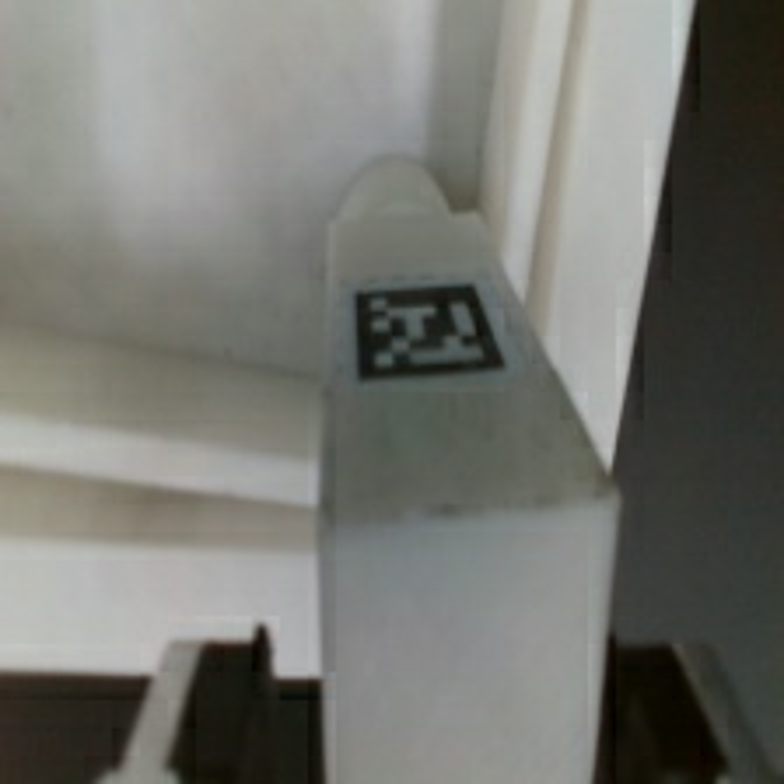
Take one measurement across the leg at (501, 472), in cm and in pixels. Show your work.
Actual size ≈ 2.9 cm
Opposite edges: (323, 472), (603, 472)
Size in pixels = 603 − 323 = 280 px
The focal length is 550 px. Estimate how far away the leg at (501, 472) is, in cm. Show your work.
Distance = focal length × actual size ÷ size in pixels = 550 × 2.9 ÷ 280 = 5.7 cm
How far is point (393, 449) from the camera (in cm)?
6.0
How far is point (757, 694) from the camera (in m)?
0.193
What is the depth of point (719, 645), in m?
0.185
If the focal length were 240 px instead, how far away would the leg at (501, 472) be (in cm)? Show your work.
Distance = focal length × actual size ÷ size in pixels = 240 × 2.9 ÷ 280 = 2.5 cm
